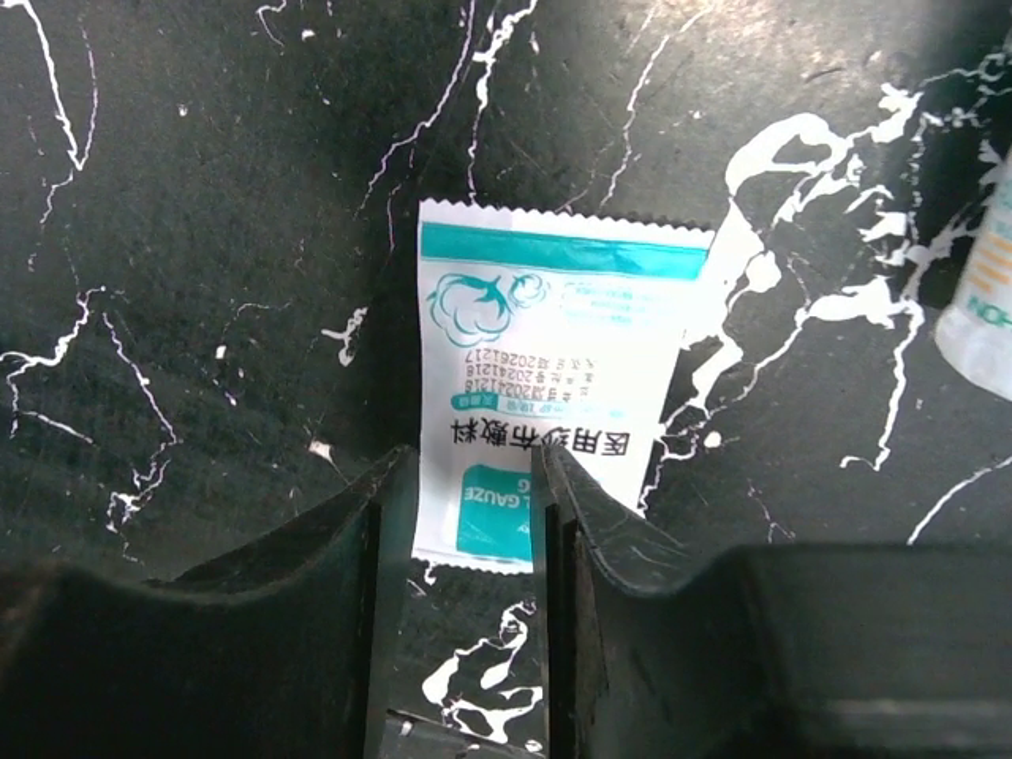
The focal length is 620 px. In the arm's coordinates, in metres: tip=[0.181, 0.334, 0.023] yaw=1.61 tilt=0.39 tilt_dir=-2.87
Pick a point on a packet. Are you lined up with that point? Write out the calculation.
Packet: pixel (554, 315)
Where the gripper would land: (476, 439)
Gap right in the picture ≈ 0.017 m
Gap up in the picture ≈ 0.034 m
Picture right, in the arm's axes = (cos(yaw), sin(yaw)) = (cos(1.61), sin(1.61)) = (-0.039, 0.999)
Picture up, in the arm's axes = (-sin(yaw), cos(yaw)) = (-0.999, -0.039)
Move = gap right × picture right + gap up × picture up = 0.017 × (-0.039, 0.999) + 0.034 × (-0.999, -0.039) = (-0.035, 0.016) m
Target = tip + move = (0.181, 0.334) + (-0.035, 0.016) = (0.146, 0.350) m
Distance to move = √((-0.035)² + 0.016²) = 0.038 m
Lined up (within 0.02 m)? 0.038 ≥ 0.02, so no
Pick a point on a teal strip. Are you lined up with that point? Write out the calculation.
Teal strip: pixel (445, 244)
Where the gripper would land: (476, 439)
Gap right in the picture ≈ -0.006 m
Gap up in the picture ≈ 0.050 m
Picture right, in the arm's axes = (cos(yaw), sin(yaw)) = (cos(1.61), sin(1.61)) = (-0.039, 0.999)
Picture up, in the arm's axes = (-sin(yaw), cos(yaw)) = (-0.999, -0.039)
Move = gap right × picture right + gap up × picture up = -0.006 × (-0.039, 0.999) + 0.050 × (-0.999, -0.039) = (-0.050, -0.008) m
Target = tip + move = (0.181, 0.334) + (-0.050, -0.008) = (0.131, 0.326) m
Distance to move = √((-0.050)² + (-0.008)²) = 0.051 m
Lined up (within 0.02 m)? 0.051 ≥ 0.02, so no
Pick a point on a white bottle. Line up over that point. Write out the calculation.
White bottle: pixel (974, 324)
Where the gripper would land: (476, 439)
Gap right in the picture ≈ 0.093 m
Gap up in the picture ≈ 0.044 m
Picture right, in the arm's axes = (cos(yaw), sin(yaw)) = (cos(1.61), sin(1.61)) = (-0.039, 0.999)
Picture up, in the arm's axes = (-sin(yaw), cos(yaw)) = (-0.999, -0.039)
Move = gap right × picture right + gap up × picture up = 0.093 × (-0.039, 0.999) + 0.044 × (-0.999, -0.039) = (-0.048, 0.091) m
Target = tip + move = (0.181, 0.334) + (-0.048, 0.091) = (0.133, 0.425) m
Distance to move = √((-0.048)² + 0.091²) = 0.103 m
Lined up before the move (within 0.02 m)? 0.103 ≥ 0.02, so no
